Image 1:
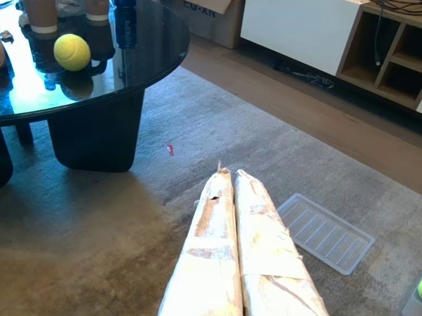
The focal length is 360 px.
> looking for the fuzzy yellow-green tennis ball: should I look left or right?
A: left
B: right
A: left
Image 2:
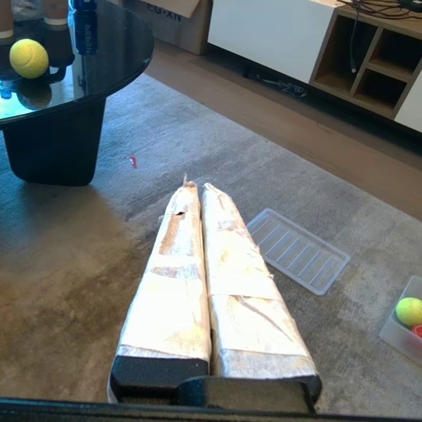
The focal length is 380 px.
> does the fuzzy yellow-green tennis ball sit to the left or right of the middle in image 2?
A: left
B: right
A: left
